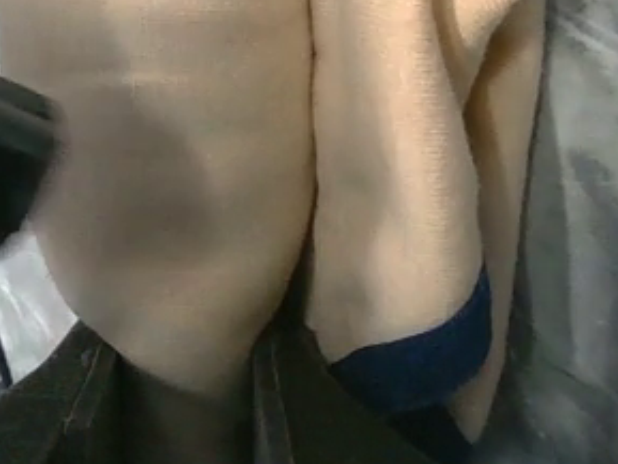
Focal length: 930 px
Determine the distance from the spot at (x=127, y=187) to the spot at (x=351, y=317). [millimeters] 31 millimeters
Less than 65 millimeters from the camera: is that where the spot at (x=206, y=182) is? no
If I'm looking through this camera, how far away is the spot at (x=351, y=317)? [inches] 4.4 inches
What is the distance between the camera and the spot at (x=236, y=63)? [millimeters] 100 millimeters
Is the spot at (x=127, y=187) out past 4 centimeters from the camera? yes
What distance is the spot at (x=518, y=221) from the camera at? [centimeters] 10.5 centimeters
